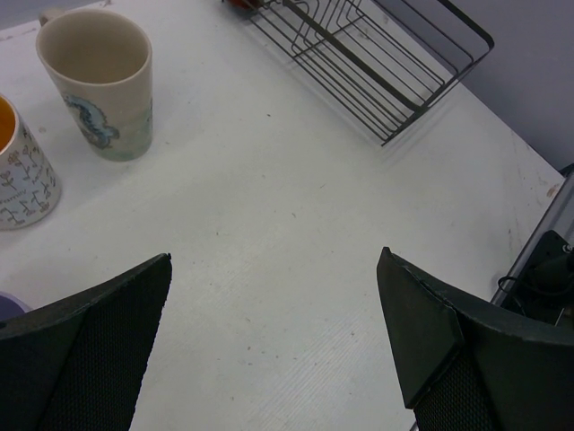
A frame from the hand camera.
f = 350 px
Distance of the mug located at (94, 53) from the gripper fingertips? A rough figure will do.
335 millimeters
